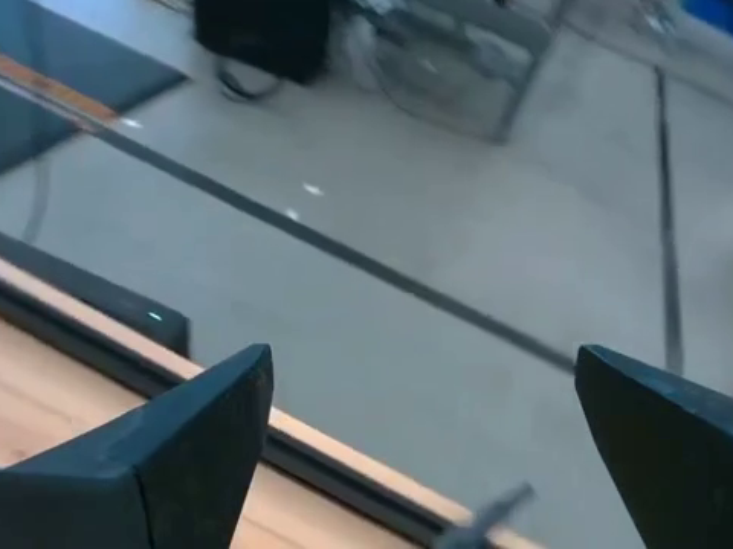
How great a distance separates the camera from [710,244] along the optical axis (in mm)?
2470

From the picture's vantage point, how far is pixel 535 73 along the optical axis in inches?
92.08

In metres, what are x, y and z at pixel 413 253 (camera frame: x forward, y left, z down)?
(1.876, -0.178, -0.078)

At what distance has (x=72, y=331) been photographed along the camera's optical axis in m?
0.37

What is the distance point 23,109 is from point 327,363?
148.7 centimetres

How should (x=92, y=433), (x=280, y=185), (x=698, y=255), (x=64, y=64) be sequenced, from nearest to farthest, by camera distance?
(x=92, y=433) < (x=280, y=185) < (x=64, y=64) < (x=698, y=255)

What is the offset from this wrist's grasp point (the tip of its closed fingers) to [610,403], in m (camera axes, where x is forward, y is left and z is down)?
(-0.017, -0.031, 0.005)

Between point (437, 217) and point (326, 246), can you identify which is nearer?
point (326, 246)

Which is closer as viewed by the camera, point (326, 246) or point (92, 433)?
point (92, 433)

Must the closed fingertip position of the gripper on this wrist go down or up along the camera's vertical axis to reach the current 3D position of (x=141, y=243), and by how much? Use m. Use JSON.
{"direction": "up", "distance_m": 0.118}

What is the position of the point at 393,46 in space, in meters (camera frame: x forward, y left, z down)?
(2.934, -0.161, -1.350)

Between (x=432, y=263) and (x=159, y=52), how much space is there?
64.68 inches

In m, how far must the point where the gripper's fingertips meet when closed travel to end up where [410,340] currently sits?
1.50

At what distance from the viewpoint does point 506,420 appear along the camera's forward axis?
147.2cm

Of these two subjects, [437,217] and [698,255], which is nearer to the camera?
[437,217]

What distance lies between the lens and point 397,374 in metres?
1.49

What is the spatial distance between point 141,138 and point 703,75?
462.0 cm

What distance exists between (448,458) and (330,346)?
1.521 ft

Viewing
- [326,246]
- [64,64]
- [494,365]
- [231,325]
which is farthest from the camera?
[64,64]

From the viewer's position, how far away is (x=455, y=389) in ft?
4.93

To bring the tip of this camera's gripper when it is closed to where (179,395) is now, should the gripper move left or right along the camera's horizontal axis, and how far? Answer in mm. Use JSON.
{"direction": "left", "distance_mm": 45}

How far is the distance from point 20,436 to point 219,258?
4.363 ft

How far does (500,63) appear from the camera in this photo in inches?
115.34

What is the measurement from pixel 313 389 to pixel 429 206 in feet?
3.37

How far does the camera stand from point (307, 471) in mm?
349

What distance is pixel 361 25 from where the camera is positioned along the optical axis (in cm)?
288.1

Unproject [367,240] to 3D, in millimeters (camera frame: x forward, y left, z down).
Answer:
(1863, -5, -128)
